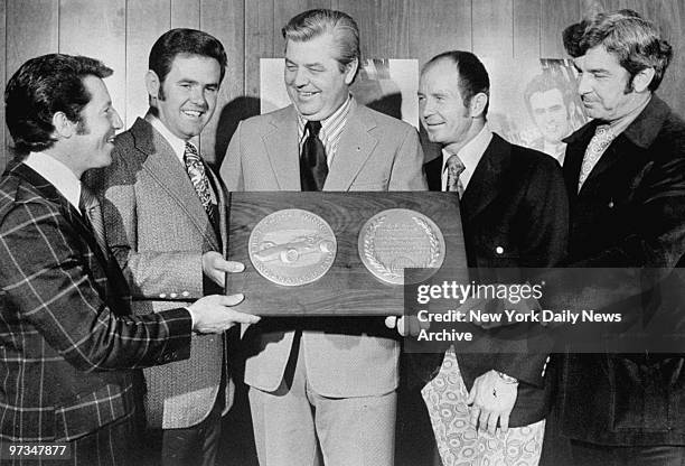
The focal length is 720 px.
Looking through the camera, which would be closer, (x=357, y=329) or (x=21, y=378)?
(x=21, y=378)

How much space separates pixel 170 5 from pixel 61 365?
35.9 inches

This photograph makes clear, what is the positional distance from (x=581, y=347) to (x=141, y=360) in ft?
3.38

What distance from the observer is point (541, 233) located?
1713mm

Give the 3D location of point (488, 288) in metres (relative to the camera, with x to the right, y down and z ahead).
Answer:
(0.35, 0.13, 1.72)

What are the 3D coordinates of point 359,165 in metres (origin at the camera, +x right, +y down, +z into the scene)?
(0.04, -0.16, 1.68)

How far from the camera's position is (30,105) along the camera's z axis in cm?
142

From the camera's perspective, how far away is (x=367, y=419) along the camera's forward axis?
1645 millimetres

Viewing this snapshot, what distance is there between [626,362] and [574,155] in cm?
52

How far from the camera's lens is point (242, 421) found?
5.60 ft

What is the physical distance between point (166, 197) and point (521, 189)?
82 centimetres

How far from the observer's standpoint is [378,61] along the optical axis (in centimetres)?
176

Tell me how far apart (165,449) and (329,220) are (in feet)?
2.10

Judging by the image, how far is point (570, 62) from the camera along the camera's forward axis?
179 centimetres

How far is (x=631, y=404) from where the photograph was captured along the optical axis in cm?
175

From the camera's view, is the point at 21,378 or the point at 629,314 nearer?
the point at 21,378

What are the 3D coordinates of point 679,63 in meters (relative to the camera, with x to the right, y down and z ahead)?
(0.85, -0.42, 1.80)

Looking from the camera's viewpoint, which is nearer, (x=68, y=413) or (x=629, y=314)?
(x=68, y=413)

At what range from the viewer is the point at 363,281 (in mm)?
1580

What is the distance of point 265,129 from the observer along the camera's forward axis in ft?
5.61

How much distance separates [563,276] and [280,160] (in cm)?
73
